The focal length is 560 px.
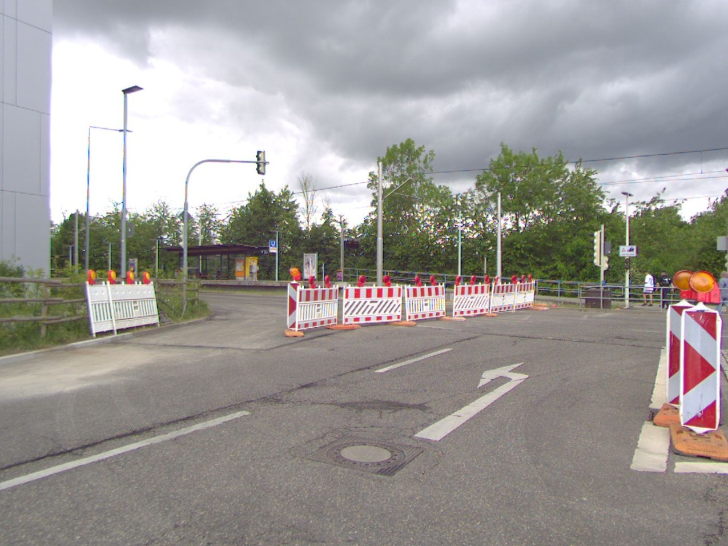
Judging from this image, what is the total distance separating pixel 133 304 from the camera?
41.2ft

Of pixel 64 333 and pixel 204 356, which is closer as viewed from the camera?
pixel 204 356

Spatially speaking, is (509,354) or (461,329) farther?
(461,329)

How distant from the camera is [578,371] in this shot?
27.6ft

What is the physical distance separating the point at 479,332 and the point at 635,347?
3.31 meters

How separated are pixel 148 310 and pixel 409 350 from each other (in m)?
6.72

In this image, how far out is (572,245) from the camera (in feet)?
129

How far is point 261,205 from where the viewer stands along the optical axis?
188ft

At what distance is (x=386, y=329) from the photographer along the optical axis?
13540mm

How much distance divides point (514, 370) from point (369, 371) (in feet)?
7.00

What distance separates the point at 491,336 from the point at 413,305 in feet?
13.7

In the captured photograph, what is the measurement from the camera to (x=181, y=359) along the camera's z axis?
859 centimetres

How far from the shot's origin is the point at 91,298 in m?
10.8

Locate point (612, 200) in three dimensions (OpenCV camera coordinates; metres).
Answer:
(17.33, -4.88, 40.56)

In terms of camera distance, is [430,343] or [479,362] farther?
[430,343]

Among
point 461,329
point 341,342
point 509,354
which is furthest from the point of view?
point 461,329

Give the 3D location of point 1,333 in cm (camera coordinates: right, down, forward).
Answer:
(-596, 96, 889)

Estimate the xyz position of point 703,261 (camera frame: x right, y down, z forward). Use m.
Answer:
(20.00, -0.67, 34.63)

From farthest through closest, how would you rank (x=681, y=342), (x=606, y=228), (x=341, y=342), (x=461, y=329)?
(x=606, y=228) → (x=461, y=329) → (x=341, y=342) → (x=681, y=342)

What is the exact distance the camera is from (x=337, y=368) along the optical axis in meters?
8.19

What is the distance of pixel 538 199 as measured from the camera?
3980 centimetres

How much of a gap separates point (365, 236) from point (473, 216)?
30.6 feet

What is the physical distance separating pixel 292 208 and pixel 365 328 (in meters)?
45.9
